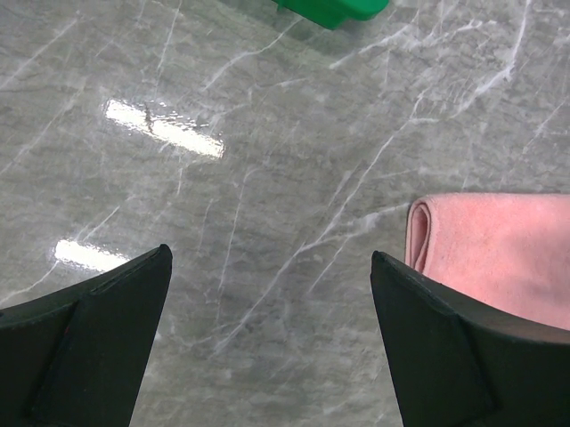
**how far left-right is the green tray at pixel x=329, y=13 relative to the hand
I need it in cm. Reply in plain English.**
3.7 cm to the right, roughly.

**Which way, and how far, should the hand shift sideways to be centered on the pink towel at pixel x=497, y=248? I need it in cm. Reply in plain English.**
Something like 19.6 cm to the right.

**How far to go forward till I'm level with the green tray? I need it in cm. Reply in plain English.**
Approximately 19.5 cm.

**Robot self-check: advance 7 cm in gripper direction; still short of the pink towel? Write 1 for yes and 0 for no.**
1

